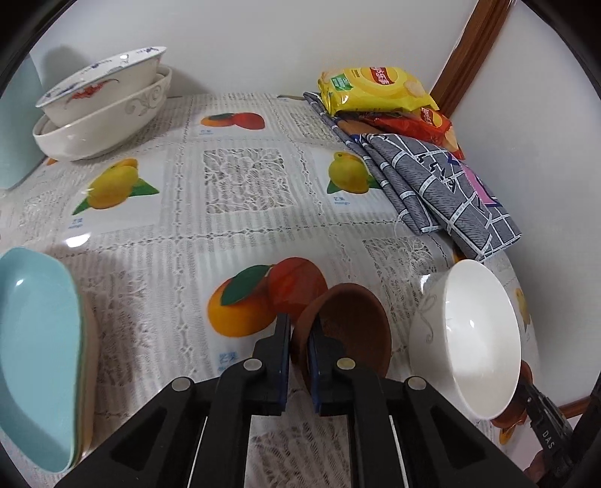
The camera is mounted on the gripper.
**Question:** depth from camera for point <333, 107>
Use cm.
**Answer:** about 28.0cm

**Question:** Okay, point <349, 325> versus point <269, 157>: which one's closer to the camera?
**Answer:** point <349, 325>

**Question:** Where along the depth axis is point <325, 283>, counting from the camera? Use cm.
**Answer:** about 16.6cm

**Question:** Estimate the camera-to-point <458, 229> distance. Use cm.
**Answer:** about 17.8cm

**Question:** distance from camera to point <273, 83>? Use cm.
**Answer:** about 32.0cm

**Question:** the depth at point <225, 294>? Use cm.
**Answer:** about 14.4cm

